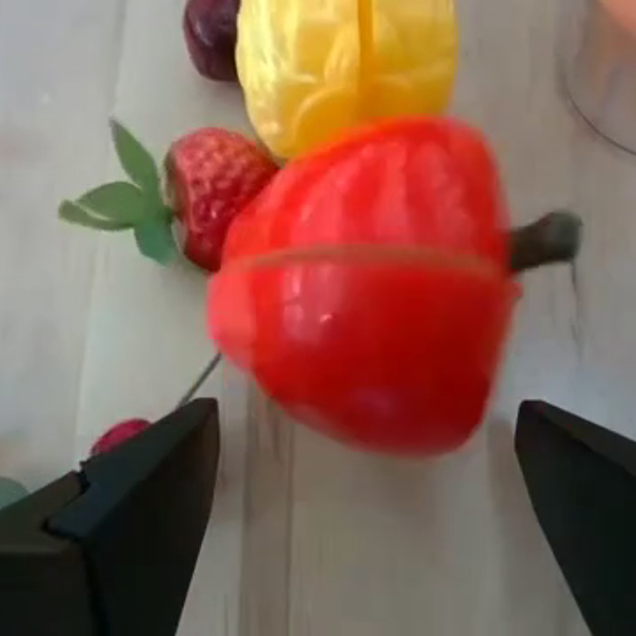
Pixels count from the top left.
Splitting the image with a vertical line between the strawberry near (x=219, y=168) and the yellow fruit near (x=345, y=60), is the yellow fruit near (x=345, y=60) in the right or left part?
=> right
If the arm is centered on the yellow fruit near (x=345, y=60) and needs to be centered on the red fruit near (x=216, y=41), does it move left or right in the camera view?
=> left
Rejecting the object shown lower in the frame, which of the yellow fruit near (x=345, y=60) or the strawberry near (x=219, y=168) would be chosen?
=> the yellow fruit
